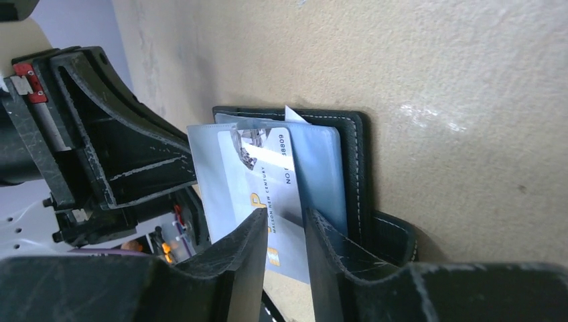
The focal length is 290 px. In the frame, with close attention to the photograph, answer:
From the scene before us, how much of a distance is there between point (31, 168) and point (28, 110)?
0.04m

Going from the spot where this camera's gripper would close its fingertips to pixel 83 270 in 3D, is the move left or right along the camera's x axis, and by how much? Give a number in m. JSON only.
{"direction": "left", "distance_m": 0.021}

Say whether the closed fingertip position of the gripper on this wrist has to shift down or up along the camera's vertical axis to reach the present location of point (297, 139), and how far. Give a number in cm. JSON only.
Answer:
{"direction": "up", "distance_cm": 3.7}

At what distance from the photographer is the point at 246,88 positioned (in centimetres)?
18.0

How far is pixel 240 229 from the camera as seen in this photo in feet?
0.35

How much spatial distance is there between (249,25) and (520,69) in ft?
0.42

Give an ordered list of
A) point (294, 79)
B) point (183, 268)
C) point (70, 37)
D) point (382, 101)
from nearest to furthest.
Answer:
1. point (183, 268)
2. point (382, 101)
3. point (294, 79)
4. point (70, 37)

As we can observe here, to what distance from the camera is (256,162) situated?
15.7 centimetres

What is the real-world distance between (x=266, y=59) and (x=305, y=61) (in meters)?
0.03

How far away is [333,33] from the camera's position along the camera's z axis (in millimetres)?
110

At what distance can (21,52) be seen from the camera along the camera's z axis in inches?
6.21

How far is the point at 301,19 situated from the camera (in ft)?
0.40

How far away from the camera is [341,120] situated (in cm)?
11.3

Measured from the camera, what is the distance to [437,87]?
84 mm

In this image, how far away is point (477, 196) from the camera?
0.08 metres

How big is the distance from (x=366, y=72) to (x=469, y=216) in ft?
0.19

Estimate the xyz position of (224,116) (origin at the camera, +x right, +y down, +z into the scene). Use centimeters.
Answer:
(-4.4, -3.3, 19.9)

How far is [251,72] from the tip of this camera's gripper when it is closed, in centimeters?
8.5

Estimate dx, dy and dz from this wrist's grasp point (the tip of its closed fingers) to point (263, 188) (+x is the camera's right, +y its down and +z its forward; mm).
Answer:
(-12, -14, 11)

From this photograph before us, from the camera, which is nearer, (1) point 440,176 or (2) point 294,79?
(1) point 440,176

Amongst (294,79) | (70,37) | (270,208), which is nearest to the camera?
(294,79)

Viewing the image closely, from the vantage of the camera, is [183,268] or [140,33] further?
[140,33]

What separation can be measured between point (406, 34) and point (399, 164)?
42mm

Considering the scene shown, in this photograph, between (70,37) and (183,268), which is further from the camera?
(70,37)

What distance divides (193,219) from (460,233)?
0.36 m

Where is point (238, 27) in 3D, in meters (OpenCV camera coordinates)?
(-0.029, -0.079, 0.167)

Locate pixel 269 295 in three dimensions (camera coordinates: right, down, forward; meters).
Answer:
(-0.018, 0.117, 0.261)
